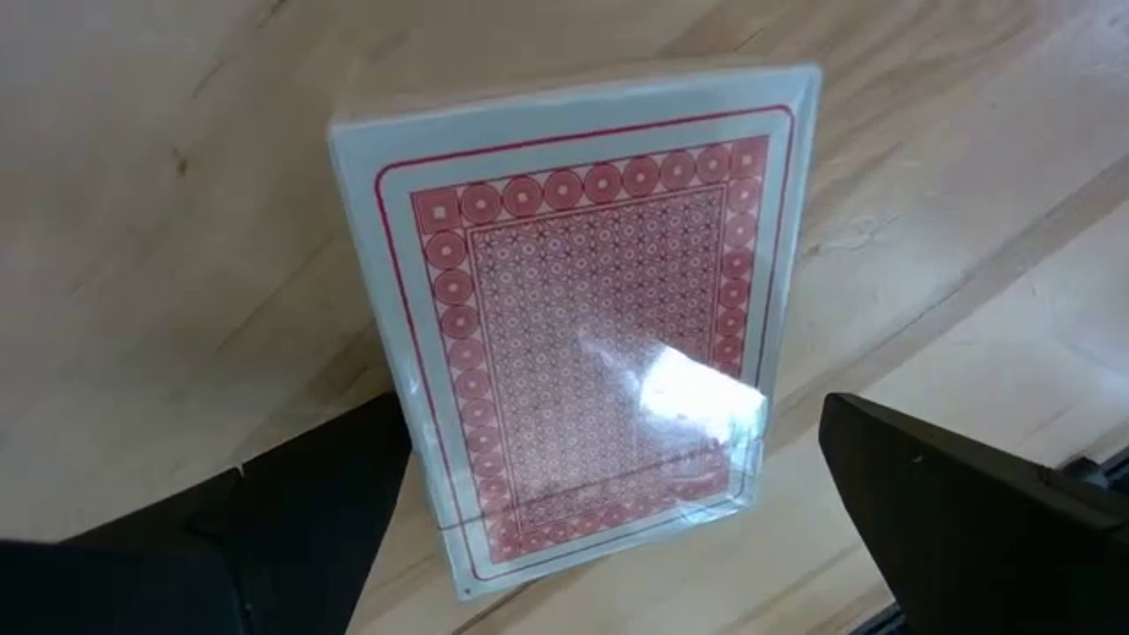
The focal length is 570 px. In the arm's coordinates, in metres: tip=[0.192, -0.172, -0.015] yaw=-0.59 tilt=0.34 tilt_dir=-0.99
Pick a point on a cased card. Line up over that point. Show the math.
Cased card: at (583, 318)
Where the gripper would land: (620, 422)
Error right in the picture ≈ -0.008 m
Error up in the picture ≈ 0.025 m
Picture right, in the arm's axes = (cos(yaw), sin(yaw)) = (cos(-0.59), sin(-0.59)) = (0.831, -0.556)
Picture up, in the arm's axes = (-sin(yaw), cos(yaw)) = (0.556, 0.831)
Move = error right * picture right + error up * picture up = -0.008 * (0.831, -0.556) + 0.025 * (0.556, 0.831) = (0.007, 0.025) m
New position = tip + move = (0.192, -0.172) + (0.007, 0.025) = (0.199, -0.147) m
Length of the move = sqrt(0.007^2 + 0.025^2) = 0.026 m
Lined up before moving (within 0.02 m)? 0.026 >= 0.02, so no
